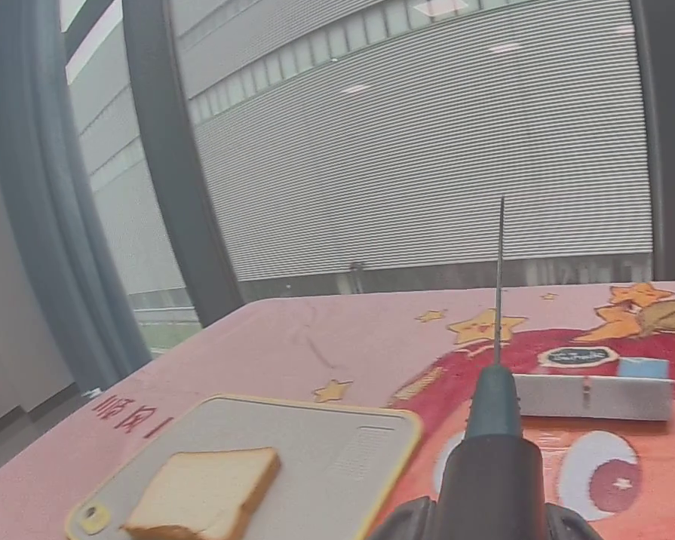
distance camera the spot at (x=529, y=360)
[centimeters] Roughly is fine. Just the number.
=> 29
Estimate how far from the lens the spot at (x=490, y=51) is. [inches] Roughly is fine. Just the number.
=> 30
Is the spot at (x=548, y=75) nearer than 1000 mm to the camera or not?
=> Yes
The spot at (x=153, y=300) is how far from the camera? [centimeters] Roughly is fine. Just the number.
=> 200
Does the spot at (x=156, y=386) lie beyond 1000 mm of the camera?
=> No
